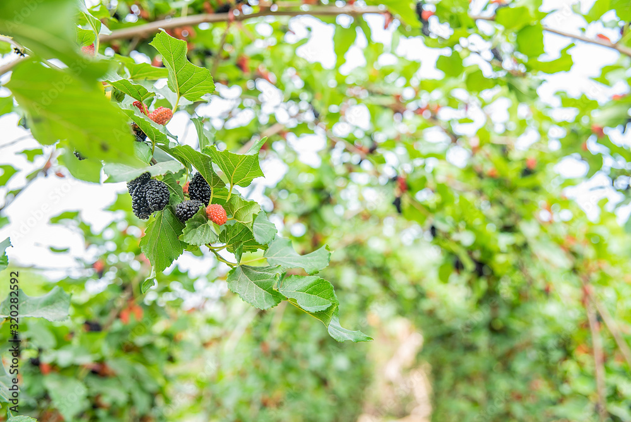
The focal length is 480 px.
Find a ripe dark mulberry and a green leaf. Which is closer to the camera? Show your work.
Ripe dark mulberry: at (140, 196), depth ≈ 26.2 cm
Green leaf: at (72, 113), depth ≈ 18.3 cm
Depths: 18.3 < 26.2
Closer to the camera: green leaf
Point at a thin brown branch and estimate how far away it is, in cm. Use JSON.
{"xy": [227, 18], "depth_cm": 46.8}
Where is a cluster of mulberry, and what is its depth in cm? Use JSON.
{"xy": [147, 195], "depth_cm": 25.9}
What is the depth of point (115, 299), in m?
0.674
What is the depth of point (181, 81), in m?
0.278
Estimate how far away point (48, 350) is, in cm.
58.6
